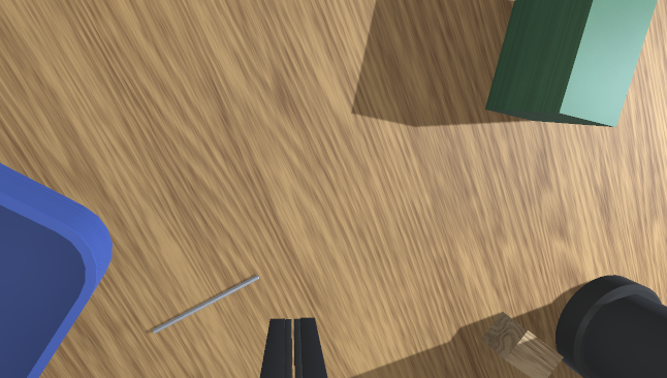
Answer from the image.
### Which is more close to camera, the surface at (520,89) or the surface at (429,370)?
the surface at (520,89)

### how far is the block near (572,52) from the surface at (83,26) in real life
0.260 m

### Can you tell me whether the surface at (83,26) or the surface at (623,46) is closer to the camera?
the surface at (83,26)

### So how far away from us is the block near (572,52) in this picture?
0.216 m

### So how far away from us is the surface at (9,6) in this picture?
0.180 m

